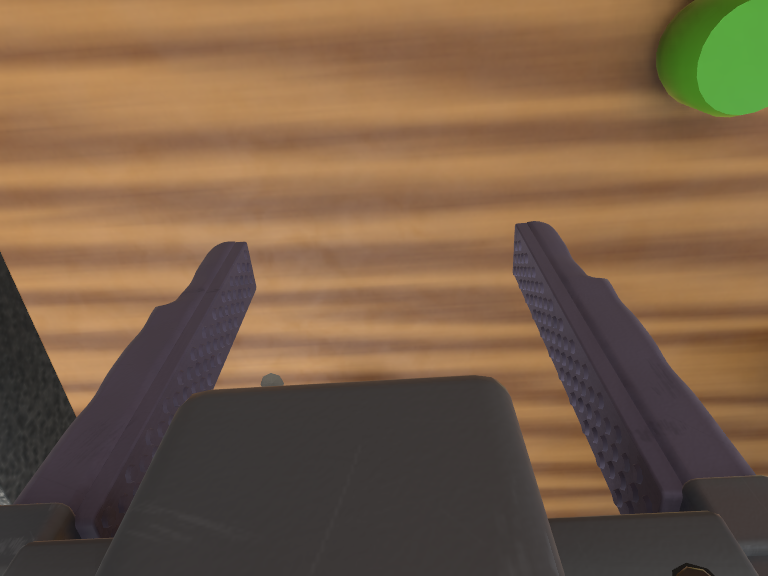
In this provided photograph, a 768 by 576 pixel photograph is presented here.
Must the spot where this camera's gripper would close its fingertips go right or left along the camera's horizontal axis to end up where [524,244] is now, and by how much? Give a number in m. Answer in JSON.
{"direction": "right", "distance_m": 0.040}

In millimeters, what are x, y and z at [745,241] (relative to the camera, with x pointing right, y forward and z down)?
(274, 410, -35)

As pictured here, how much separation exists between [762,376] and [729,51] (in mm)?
305

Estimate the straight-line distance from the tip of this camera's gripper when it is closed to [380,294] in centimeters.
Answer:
26.6

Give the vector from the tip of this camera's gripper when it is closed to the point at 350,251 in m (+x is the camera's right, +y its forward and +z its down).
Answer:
(-0.025, 0.247, -0.018)

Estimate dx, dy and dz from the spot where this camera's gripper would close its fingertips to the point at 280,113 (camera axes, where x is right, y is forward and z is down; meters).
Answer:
(-0.069, 0.197, -0.108)

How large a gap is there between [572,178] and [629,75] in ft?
0.24

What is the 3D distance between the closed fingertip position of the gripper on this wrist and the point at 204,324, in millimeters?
61

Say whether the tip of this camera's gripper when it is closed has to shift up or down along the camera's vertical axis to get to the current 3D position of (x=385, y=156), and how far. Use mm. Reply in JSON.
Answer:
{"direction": "up", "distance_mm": 82}

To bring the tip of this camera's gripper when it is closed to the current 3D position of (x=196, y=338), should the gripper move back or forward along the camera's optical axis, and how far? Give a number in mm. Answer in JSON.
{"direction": "back", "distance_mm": 47}

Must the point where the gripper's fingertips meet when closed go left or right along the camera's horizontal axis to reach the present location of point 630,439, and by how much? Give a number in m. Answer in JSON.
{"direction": "right", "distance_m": 0.040}

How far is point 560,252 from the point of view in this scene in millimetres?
143

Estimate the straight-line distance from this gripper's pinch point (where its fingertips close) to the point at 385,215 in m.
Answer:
0.24

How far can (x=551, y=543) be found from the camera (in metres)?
0.04

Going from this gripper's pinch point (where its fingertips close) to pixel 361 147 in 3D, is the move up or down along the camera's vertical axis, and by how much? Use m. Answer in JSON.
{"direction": "up", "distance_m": 0.088}

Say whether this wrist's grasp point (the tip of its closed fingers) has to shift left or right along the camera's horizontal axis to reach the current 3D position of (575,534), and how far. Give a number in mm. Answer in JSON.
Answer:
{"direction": "right", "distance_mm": 22}

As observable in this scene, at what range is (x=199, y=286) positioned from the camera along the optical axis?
140mm

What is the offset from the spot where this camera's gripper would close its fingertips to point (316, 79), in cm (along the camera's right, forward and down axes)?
(-4.4, 18.7, -12.7)

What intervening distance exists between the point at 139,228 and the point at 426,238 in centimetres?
21.6

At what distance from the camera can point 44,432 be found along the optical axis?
2.168 ft
